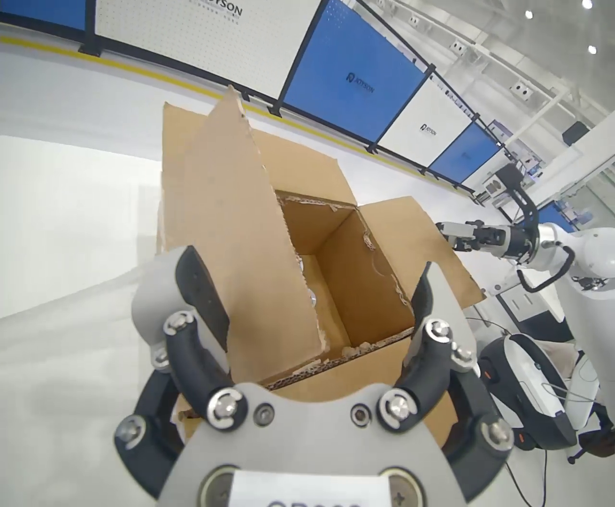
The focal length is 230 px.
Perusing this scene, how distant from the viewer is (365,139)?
2985mm

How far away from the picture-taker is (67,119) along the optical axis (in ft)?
3.55

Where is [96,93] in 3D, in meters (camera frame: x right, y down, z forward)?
(-1.316, -0.974, 1.275)

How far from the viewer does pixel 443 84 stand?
8.661ft

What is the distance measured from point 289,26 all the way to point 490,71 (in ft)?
18.60

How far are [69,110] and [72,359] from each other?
1633mm

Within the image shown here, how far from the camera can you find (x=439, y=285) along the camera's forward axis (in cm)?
10.1

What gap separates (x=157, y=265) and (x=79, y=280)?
1.024 ft

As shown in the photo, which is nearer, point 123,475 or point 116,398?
point 123,475

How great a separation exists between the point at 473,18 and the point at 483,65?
1.18m

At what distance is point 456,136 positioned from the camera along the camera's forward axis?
11.288 ft

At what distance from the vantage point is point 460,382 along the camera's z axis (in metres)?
0.08

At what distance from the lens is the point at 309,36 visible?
73.18 inches

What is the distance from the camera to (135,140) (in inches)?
48.85

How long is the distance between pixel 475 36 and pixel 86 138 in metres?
7.81

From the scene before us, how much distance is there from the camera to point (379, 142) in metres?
3.08

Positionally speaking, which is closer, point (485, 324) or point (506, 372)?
point (506, 372)

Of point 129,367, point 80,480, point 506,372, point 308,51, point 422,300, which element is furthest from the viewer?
point 308,51

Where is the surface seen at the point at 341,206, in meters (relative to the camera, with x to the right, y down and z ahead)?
(0.050, -0.084, 0.408)

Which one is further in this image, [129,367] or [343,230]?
[343,230]

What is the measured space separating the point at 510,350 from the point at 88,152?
7.102ft

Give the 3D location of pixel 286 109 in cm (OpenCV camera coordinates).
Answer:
(-27.6, -149.2, 233.0)

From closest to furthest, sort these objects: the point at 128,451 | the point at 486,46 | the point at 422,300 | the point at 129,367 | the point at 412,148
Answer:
the point at 128,451
the point at 422,300
the point at 129,367
the point at 412,148
the point at 486,46
